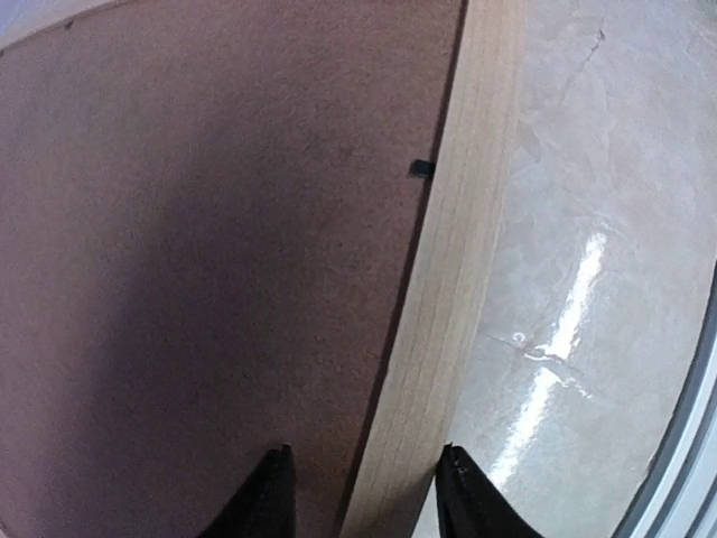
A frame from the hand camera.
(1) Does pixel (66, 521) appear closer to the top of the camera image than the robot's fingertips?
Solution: No.
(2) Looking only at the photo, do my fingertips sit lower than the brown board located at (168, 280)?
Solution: Yes.
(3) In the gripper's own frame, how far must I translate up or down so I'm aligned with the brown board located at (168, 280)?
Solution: 3.3cm up.
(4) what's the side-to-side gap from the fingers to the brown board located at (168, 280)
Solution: 6.2cm left.
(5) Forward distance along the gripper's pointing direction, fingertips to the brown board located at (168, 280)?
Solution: Approximately 4.1cm.
